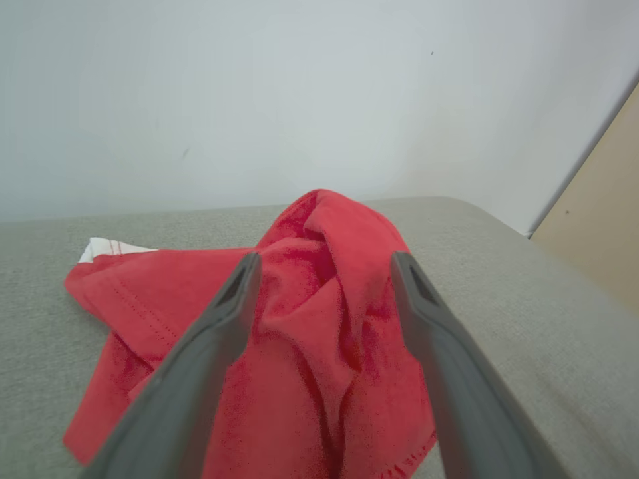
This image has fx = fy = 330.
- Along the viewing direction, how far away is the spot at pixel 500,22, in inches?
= 22.4
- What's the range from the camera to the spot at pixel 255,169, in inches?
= 20.6
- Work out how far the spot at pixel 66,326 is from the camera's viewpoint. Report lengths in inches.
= 7.3
